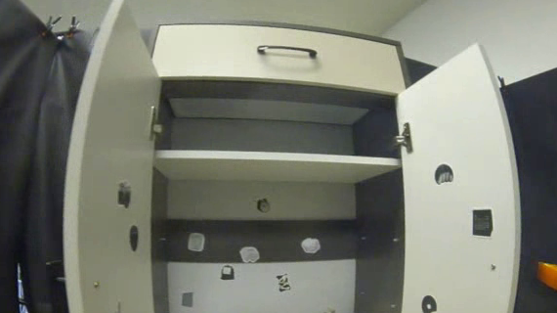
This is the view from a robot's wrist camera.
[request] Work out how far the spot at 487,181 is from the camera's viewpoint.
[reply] About 34.2 centimetres.
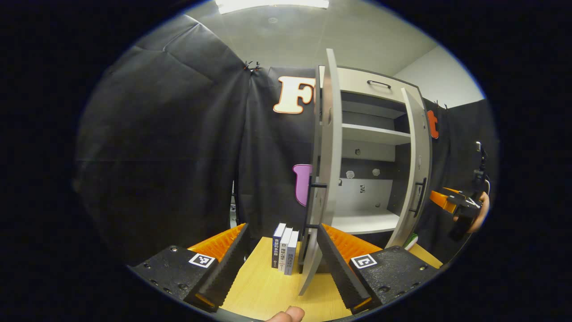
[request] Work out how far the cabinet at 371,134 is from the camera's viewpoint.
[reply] About 50.7 centimetres.
